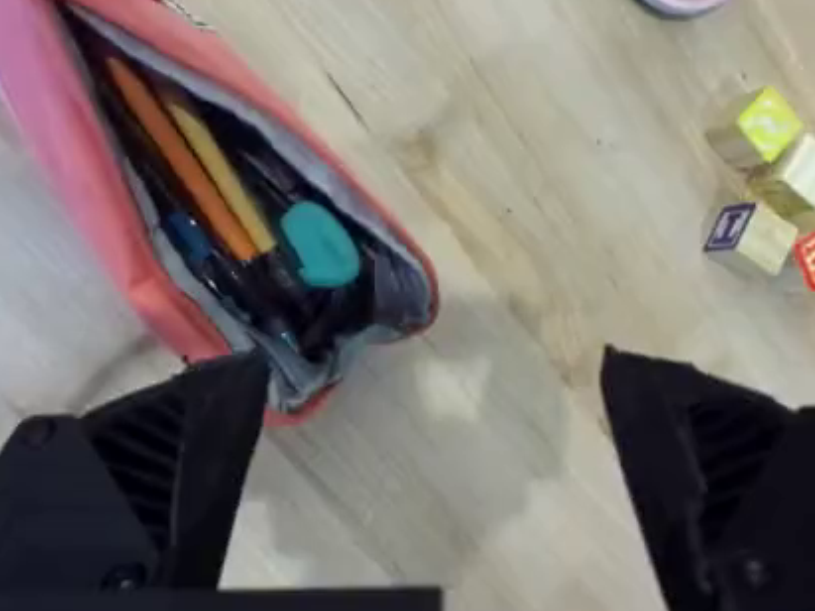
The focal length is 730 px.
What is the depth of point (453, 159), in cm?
37.4
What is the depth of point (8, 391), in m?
0.329
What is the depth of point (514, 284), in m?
0.385
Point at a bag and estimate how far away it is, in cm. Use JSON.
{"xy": [336, 310], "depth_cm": 33.6}
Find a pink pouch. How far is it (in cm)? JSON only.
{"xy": [28, 2], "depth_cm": 24.2}
